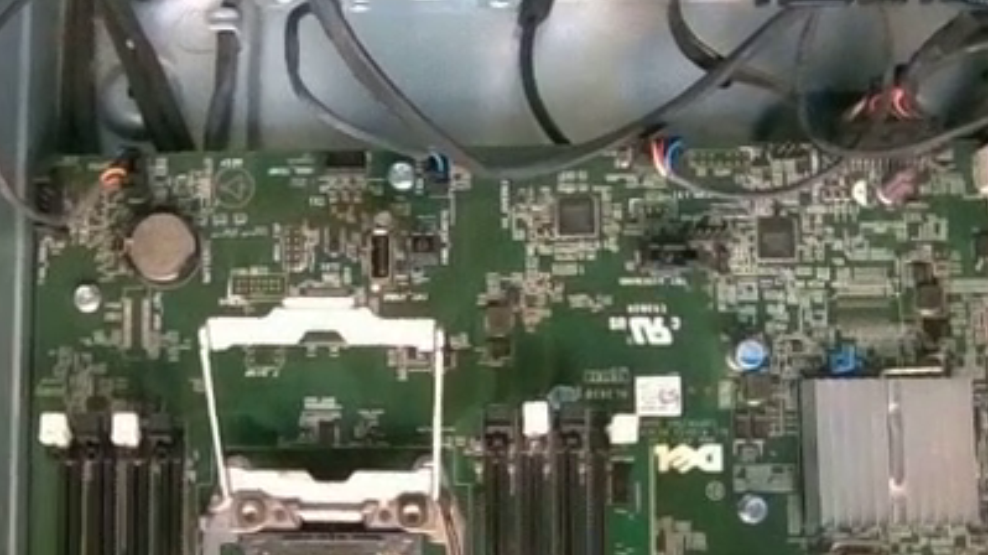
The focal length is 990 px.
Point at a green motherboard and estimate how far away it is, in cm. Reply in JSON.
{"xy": [642, 353], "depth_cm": 28.7}
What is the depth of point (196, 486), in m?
0.289
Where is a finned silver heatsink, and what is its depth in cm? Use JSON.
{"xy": [890, 439], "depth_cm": 27.3}
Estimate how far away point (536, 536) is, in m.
0.279
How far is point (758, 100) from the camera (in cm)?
30.2
